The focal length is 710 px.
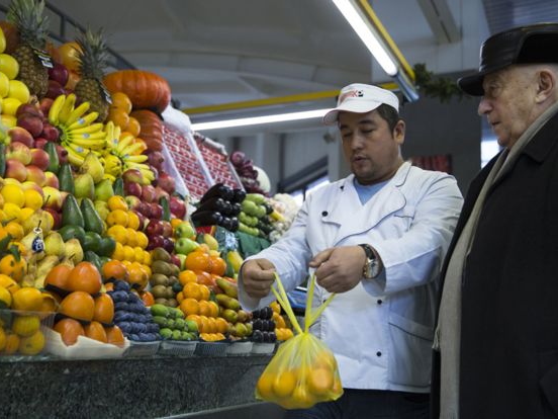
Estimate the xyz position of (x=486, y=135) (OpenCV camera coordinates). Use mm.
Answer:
(3366, -1204, 11447)

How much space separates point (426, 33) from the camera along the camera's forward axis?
31.3 ft

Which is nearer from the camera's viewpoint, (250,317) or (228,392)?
(228,392)

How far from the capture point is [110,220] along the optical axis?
345 cm

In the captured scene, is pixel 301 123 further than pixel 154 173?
Yes

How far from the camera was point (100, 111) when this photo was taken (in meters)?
4.06

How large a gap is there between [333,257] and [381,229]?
0.39 m

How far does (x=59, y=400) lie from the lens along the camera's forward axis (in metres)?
2.17

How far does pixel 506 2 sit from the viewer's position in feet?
30.0

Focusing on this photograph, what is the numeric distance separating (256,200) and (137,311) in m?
2.53

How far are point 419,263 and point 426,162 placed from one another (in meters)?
7.50

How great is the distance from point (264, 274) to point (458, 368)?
0.73 metres

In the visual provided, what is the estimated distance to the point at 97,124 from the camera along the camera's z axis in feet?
12.8

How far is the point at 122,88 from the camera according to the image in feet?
15.4

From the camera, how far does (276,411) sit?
352cm

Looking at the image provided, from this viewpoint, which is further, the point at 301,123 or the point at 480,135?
the point at 301,123

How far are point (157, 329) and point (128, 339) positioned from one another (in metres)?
0.23

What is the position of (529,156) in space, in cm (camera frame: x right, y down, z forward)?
(62, -13, 175)

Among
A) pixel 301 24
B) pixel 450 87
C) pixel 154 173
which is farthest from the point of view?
pixel 301 24

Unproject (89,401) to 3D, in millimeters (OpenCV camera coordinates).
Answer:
(-617, 624, 2297)

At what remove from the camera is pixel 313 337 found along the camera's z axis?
80.6 inches

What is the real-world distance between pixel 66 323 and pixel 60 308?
0.35 ft

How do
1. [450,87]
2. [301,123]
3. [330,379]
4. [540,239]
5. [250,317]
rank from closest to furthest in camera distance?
[540,239] → [330,379] → [250,317] → [450,87] → [301,123]
